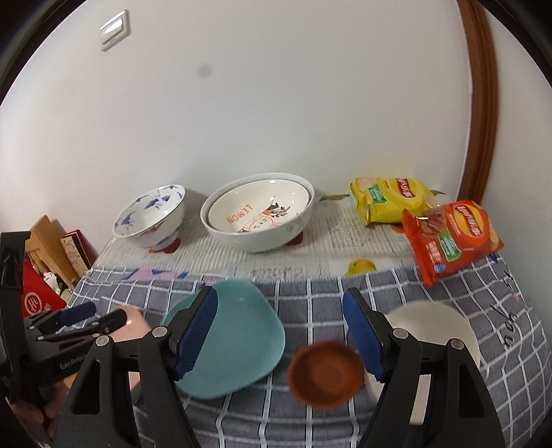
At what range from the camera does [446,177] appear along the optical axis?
408 mm

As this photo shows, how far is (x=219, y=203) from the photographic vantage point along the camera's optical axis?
1.299ft

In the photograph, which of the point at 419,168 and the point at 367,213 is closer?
the point at 367,213

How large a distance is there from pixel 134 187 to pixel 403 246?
0.614 meters

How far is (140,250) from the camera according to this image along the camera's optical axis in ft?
1.335

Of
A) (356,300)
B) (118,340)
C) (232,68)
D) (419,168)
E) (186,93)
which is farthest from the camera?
(419,168)

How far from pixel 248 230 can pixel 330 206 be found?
6.63 inches

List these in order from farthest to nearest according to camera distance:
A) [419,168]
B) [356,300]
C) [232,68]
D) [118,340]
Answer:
[419,168] → [232,68] → [118,340] → [356,300]

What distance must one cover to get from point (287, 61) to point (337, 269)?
37.0 cm

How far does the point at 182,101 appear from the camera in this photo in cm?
35.2

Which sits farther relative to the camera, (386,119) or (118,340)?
(386,119)

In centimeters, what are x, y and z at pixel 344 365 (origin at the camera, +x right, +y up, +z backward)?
(6.7, -13.9, -16.9)

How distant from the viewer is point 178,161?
1.408 feet

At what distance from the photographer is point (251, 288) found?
0.256 m

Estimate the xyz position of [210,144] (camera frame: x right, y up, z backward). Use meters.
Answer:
(-0.137, 0.166, -0.408)

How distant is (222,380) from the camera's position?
0.184 metres

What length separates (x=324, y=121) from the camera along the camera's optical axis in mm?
373

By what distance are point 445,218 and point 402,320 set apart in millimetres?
182

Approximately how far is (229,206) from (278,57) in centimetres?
30.8

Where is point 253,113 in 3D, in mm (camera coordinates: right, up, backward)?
(-45, 214, -372)

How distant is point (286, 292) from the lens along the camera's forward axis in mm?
270

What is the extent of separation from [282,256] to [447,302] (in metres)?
0.258

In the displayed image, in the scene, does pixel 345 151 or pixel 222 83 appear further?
pixel 345 151
